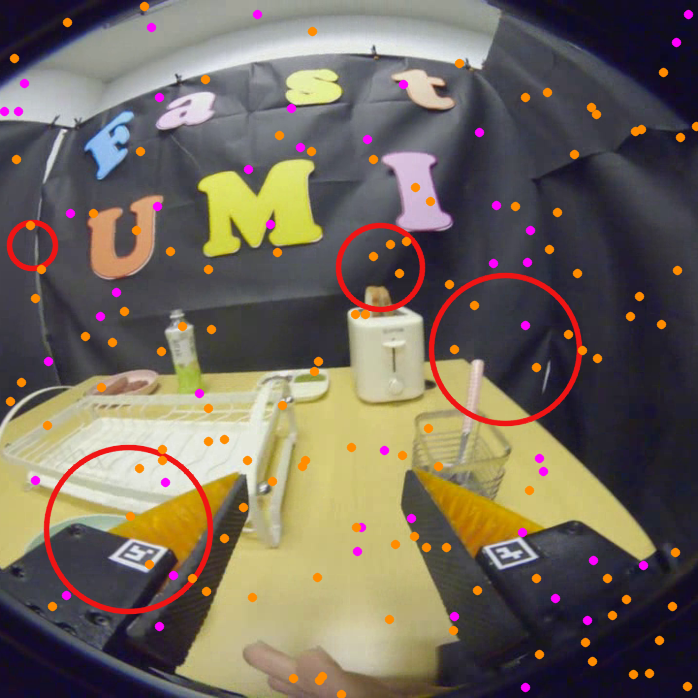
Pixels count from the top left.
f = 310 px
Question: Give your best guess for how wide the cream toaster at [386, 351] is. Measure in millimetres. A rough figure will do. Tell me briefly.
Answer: Around 133 millimetres across.

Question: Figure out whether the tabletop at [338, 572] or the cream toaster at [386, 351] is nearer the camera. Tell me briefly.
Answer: The tabletop is closer.

